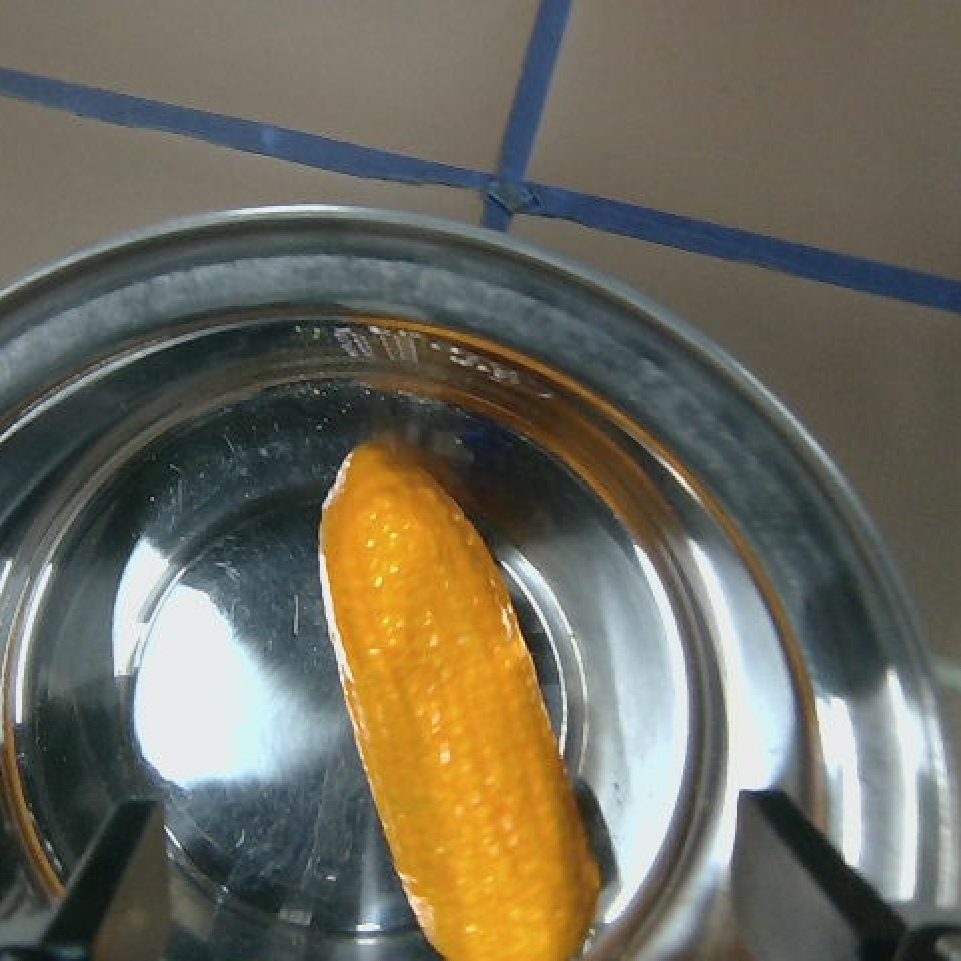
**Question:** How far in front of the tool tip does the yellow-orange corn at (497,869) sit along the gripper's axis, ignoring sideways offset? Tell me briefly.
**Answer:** 6.9 centimetres ahead.

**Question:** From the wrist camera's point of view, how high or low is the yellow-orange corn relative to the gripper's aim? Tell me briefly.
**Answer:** Around 4.6 centimetres down, I think.

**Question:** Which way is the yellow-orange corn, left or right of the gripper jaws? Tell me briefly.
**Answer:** Right for the yellow-orange corn.

